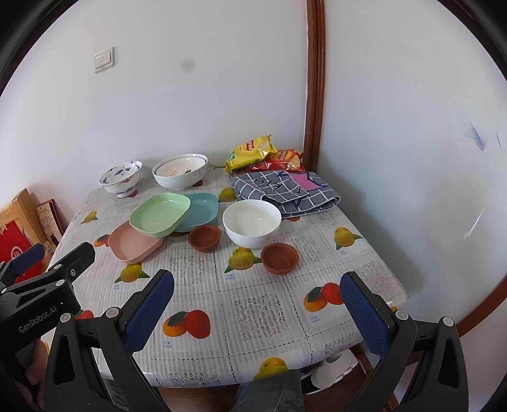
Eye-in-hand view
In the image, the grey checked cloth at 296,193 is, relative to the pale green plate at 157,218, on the right.
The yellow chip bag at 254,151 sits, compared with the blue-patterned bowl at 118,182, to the right in the photo.
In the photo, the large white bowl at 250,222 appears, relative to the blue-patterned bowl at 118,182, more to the right.
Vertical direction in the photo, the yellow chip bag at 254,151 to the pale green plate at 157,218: down.
